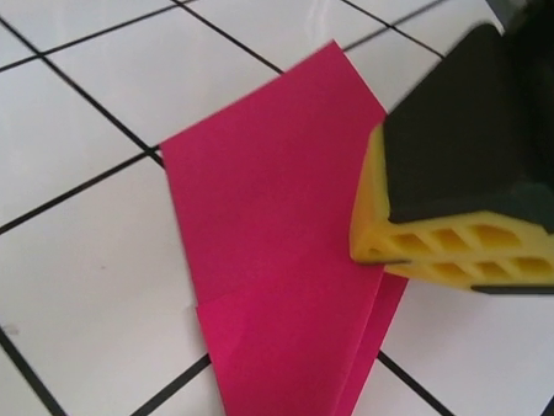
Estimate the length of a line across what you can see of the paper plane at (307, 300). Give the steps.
True size ~ 8.5 cm
Endpoints: (200, 324), (404, 279)
Size in the image = sqrt((404 - 200)**2 + (324 - 279)**2) = 209 px
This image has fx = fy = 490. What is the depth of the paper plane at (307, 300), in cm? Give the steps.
Distance = focal length * true size / size in the image = 490 * 8.5 / 209 = 19.9 cm
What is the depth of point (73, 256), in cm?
19.7
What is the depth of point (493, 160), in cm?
10.1
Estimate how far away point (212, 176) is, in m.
0.228
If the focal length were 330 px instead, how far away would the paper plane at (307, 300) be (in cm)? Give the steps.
Distance = focal length * true size / size in the image = 330 * 8.5 / 209 = 13.4 cm
